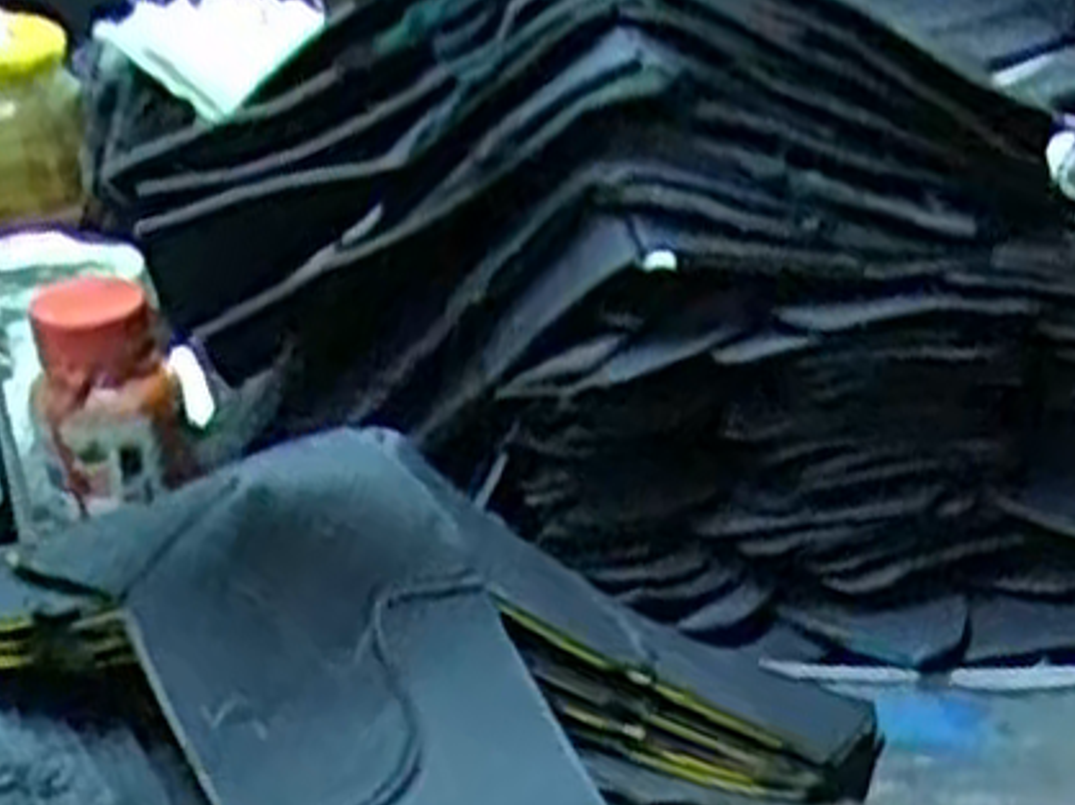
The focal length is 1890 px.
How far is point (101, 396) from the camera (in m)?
0.649
